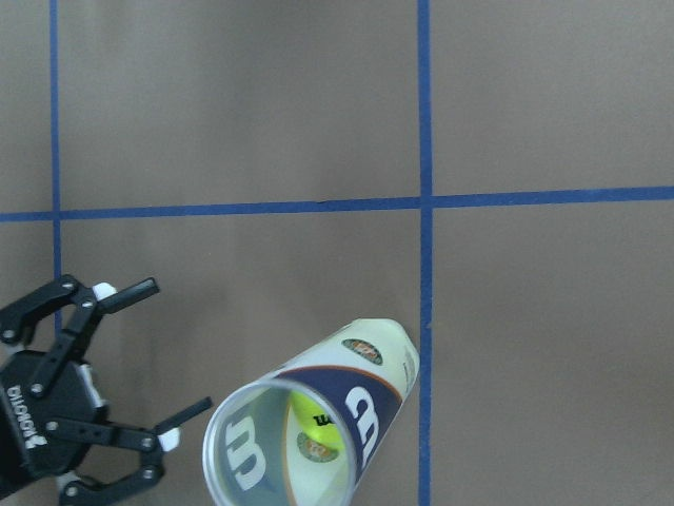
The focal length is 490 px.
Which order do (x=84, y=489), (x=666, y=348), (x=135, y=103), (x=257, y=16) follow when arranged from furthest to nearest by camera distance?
(x=135, y=103) > (x=257, y=16) > (x=666, y=348) > (x=84, y=489)

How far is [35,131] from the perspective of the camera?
53.8 centimetres

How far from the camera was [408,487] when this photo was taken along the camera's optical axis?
1.380 ft

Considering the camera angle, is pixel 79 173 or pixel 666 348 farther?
pixel 79 173

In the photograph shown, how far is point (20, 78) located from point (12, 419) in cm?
40.3

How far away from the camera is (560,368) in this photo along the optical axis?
38.1 cm

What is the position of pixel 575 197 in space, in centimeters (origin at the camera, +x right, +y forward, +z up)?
(18.4, 37.4, 4.1)

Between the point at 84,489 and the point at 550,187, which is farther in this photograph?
the point at 550,187

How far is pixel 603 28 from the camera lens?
1.195 ft

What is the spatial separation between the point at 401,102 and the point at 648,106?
0.605 feet

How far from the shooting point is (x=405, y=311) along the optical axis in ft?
1.37

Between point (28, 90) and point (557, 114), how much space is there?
545 mm

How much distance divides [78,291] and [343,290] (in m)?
0.21

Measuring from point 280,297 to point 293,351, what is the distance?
51mm

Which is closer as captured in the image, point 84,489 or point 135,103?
point 84,489

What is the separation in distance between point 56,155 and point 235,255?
0.24m

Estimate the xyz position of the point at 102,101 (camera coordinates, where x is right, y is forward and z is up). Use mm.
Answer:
(-246, 509, 157)

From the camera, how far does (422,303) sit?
0.41m

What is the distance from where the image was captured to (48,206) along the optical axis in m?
0.54

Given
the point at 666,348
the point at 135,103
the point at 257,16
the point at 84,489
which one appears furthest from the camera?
the point at 135,103

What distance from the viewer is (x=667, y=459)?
360 millimetres

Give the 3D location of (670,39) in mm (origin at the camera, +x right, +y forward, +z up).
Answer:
(242, 351, 154)

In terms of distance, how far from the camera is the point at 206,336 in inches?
18.83
